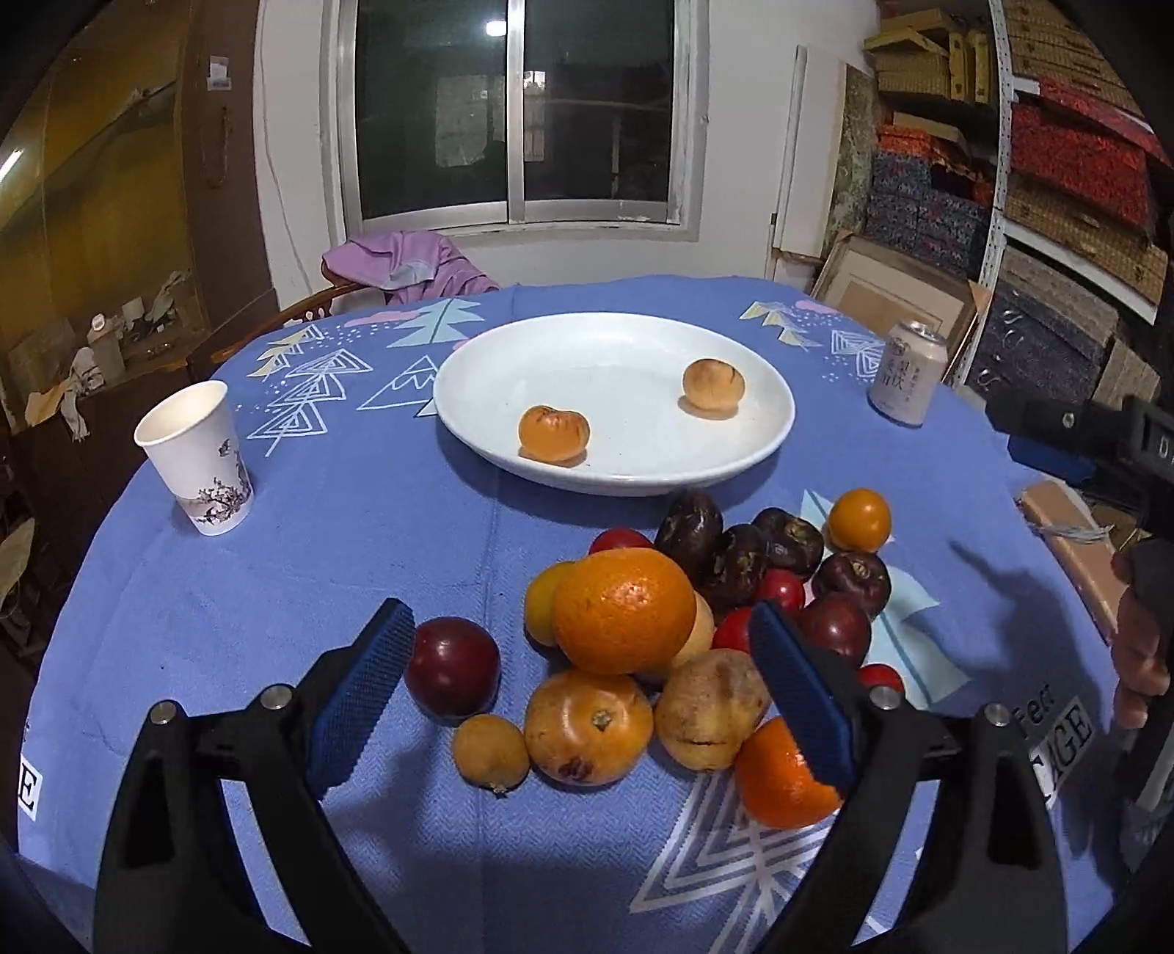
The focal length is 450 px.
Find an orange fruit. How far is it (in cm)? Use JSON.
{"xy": [555, 434], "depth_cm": 25.3}
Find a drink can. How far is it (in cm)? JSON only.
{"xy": [907, 375], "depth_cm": 32.0}
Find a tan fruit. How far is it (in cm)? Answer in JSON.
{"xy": [714, 386], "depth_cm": 30.3}
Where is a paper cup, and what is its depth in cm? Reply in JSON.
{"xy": [197, 459], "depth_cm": 19.5}
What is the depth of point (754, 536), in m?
0.192
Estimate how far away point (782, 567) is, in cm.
20.3
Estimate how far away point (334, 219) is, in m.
1.082
